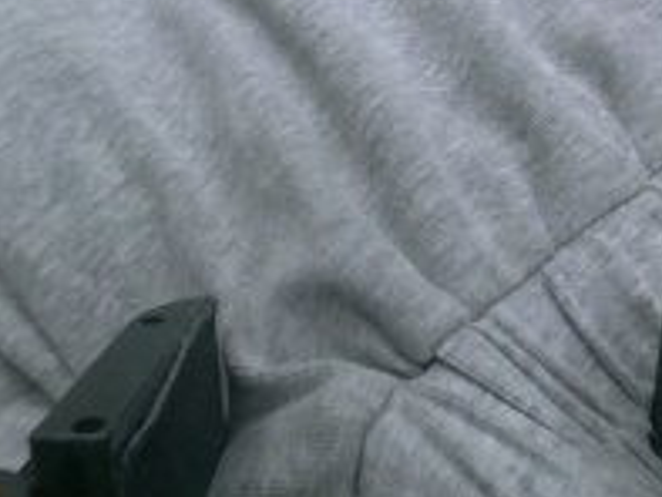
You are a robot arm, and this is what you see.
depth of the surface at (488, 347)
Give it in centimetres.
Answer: About 9.5 cm
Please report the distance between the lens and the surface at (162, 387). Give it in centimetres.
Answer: About 7.5 cm
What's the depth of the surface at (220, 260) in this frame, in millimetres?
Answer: About 106 mm
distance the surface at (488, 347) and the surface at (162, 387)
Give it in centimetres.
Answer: About 4.3 cm
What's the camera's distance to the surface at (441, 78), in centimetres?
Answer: About 12.9 cm
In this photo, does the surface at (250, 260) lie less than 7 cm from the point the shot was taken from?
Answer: No
